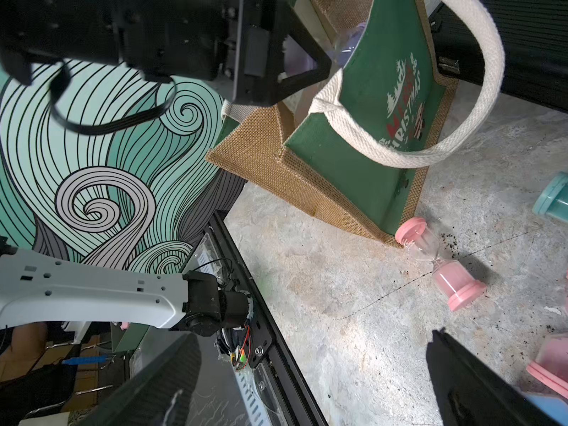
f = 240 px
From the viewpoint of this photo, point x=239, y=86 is 16.6 cm away.
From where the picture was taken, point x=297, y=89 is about 20.0 cm away.
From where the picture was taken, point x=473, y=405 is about 6.5 cm away.
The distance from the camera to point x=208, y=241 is 69.5 cm.
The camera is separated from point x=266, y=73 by 16.8 cm.
